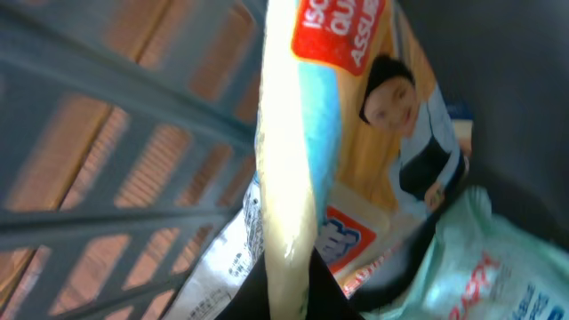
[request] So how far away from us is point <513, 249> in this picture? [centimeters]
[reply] 10.9
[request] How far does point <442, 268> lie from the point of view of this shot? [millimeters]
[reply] 122
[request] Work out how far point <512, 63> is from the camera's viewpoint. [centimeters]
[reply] 14.1
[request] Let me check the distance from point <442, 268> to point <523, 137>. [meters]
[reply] 0.076
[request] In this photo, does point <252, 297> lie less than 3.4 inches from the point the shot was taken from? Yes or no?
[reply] yes
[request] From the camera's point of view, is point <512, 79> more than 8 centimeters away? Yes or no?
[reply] yes
